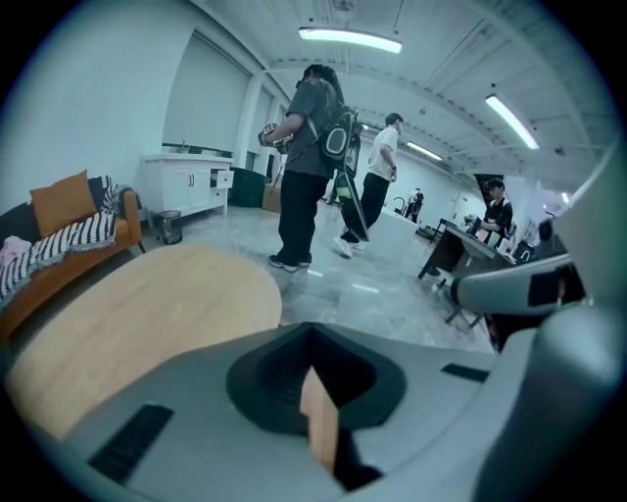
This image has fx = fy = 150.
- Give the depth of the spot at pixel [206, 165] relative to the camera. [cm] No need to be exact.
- Its depth is about 132 cm.
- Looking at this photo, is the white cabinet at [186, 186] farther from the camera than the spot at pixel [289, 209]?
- yep
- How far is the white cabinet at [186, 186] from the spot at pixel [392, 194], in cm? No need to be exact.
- That's roughly 578 cm.
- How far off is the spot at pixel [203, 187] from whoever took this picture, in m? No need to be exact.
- The depth is 1.40 m.
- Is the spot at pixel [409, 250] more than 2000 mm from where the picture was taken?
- yep
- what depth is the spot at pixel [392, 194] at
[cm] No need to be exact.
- The spot at pixel [392, 194] sits about 486 cm away.
